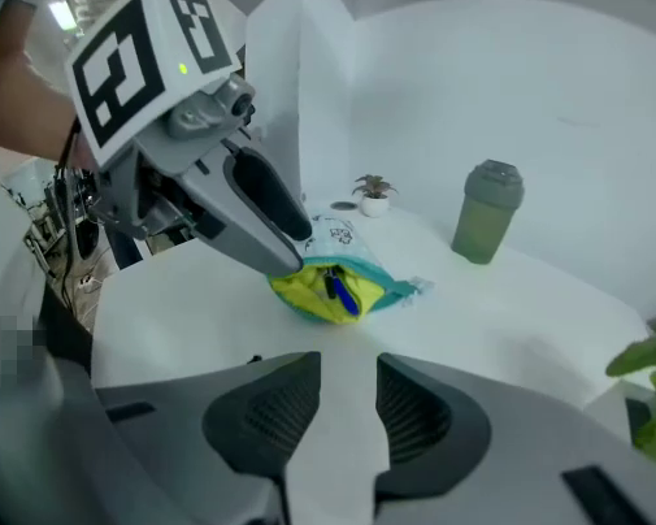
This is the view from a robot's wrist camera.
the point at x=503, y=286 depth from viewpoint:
211 mm
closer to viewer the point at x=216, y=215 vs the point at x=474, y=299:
the point at x=216, y=215
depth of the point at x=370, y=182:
366 mm
